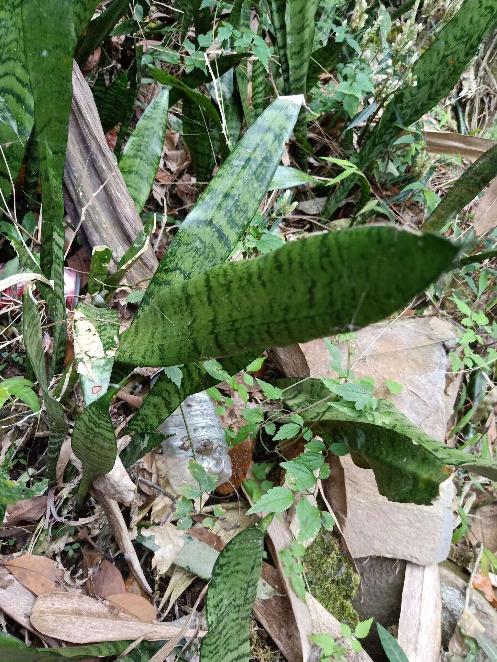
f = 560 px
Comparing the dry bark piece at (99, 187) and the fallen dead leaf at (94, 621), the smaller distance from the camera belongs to the fallen dead leaf.
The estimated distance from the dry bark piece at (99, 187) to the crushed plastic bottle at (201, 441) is 320 millimetres.
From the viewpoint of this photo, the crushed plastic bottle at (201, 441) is 674 millimetres away.
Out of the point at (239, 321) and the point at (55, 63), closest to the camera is the point at (239, 321).
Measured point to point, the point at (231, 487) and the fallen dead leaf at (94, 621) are 209 millimetres apart.
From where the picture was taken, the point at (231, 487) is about 665 millimetres away.
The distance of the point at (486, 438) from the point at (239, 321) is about 698 millimetres.
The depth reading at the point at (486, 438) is 886 millimetres.
